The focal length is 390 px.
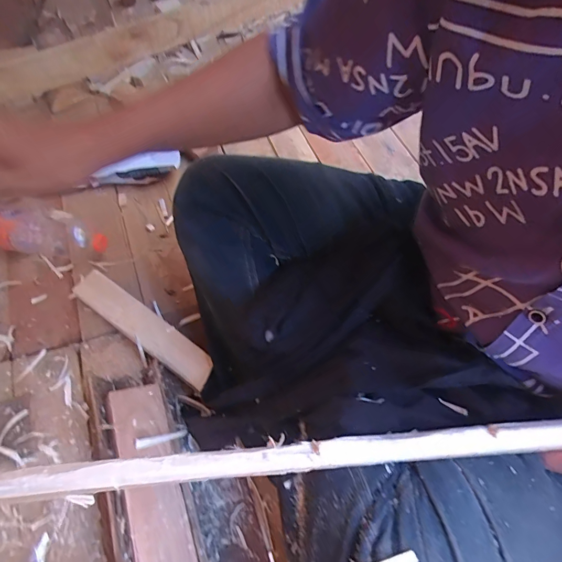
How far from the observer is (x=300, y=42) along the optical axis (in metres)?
0.330

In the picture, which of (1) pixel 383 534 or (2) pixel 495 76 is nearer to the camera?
(2) pixel 495 76

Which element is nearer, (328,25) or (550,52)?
(550,52)

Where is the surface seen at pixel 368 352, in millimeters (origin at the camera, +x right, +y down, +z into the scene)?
(83, 68, 370)

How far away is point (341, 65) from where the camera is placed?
0.994 ft

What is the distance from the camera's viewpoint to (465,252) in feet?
1.154

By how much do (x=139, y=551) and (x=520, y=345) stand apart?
1.345 ft

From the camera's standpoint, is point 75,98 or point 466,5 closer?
point 466,5

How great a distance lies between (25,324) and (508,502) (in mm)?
624

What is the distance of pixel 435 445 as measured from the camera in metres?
0.295

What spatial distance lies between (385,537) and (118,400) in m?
0.326

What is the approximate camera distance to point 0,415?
494 millimetres

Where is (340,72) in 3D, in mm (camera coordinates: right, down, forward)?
(47, -164, 308)

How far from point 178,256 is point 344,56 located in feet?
1.443

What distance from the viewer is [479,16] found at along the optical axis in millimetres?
203

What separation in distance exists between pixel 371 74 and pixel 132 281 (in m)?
0.469

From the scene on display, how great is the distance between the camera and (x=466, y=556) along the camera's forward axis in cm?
27.0

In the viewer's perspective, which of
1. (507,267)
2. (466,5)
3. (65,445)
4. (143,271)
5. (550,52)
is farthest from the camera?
(143,271)

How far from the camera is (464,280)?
0.360 m

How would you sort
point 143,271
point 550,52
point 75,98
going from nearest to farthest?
point 550,52, point 143,271, point 75,98

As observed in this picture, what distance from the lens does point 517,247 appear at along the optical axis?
0.292 meters

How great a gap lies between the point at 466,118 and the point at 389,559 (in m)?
0.298

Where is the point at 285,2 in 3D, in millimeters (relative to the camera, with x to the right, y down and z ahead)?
(9, -507, 711)
